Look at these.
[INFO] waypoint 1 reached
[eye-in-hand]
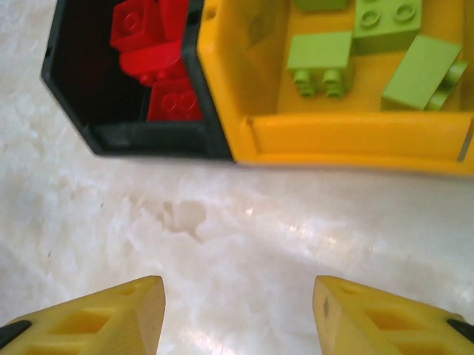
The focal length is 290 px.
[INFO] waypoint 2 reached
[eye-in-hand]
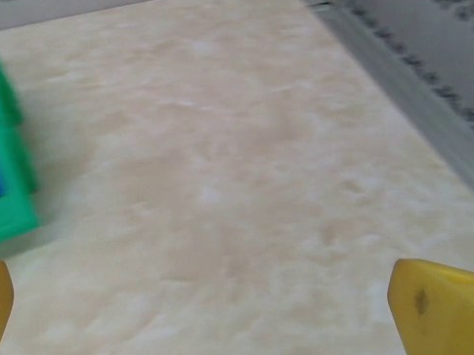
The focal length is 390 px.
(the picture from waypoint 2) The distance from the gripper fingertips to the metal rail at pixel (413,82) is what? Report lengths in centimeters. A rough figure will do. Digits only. 39
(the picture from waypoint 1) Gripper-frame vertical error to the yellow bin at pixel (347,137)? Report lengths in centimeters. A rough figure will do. 3 up
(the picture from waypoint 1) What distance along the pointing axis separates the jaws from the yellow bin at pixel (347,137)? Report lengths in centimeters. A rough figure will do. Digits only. 6
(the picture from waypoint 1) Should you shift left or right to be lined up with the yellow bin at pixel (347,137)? right
